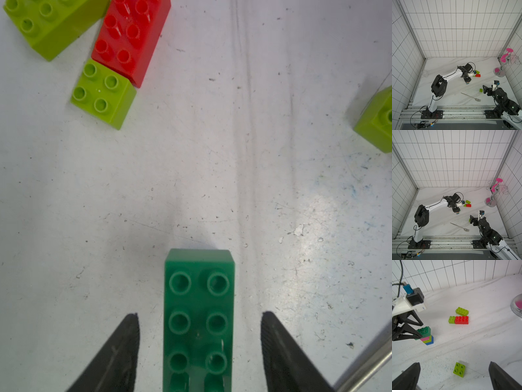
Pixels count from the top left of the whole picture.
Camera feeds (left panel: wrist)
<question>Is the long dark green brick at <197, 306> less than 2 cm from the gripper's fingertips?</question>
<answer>yes</answer>
